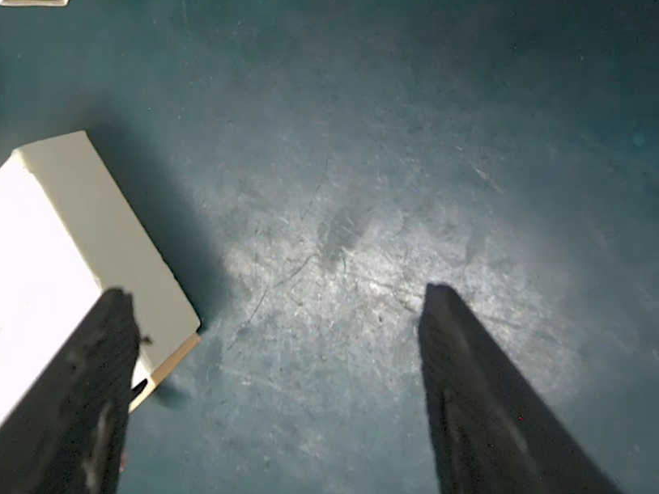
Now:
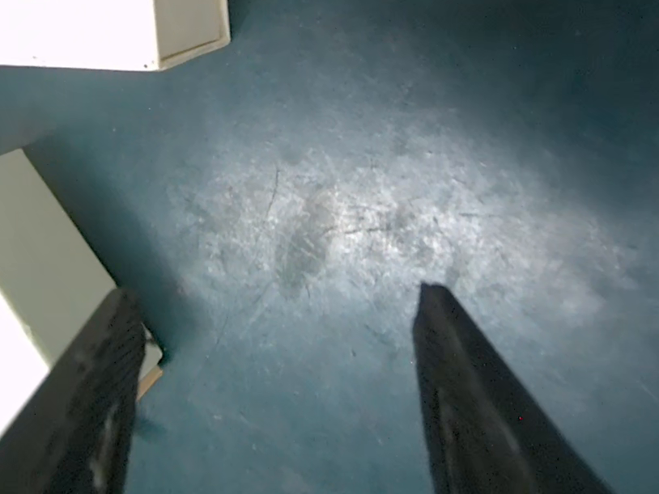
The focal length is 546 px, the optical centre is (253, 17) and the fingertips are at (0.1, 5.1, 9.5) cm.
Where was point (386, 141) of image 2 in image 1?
[425, 137]
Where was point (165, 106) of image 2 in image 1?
[230, 98]
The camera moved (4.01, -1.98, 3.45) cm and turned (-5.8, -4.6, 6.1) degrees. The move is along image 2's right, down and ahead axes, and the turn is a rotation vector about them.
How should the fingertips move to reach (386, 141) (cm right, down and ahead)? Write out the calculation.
In image 1: (425, 137)
Lens distortion: small
Corrected for the turn = (425, 137) rotated by (5.8, 4.6, -6.1) degrees = (481, 61)
Disparity in x = 481 - 386 = 95 px
Pixels from centre = 481 - 253 = 228 px
Depth = (focal length · move right - pixels from centre · move ahead) / disparity = (546 · 4.01 - 228 · 3.45) / 95 = (2189.46 - 786.6) / 95 = 1402.86 / 95 = 14.8 cm
Right of the camera ≈ 3.6 cm
Down from the camera ≈ 3.1 cm
From the fingertips = (right, down, depth) - fingertips = (3.6, 3.1, 14.8) - (0.1, 5.1, 9.5) = (3.5, -2.0, 5.3) cm
Between the fingers? no
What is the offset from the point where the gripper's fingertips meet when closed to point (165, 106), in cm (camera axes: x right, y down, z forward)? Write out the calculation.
In image 1: (230, 98)
Lens distortion: small
Corrected for the turn = (230, 98) rotated by (5.8, 4.6, -6.1) degrees = (280, 42)
Disparity in x = 280 - 165 = 115 px
Pixels from centre = 280 - 253 = 27 px
Depth = (focal length · move right - pixels from centre · move ahead) / disparity = (546 · 4.01 - 27 · 3.45) / 115 = (2189.46 - 93.15) / 115 = 2096.31 / 115 = 18.2 cm
Right of the camera ≈ -2.9 cm
Down from the camera ≈ 2.8 cm
From the fingertips = (right, down, depth) - fingertips = (-2.9, 2.8, 18.2) - (0.1, 5.1, 9.5) = (-3.0, -2.3, 8.7) cm
Between the fingers? no
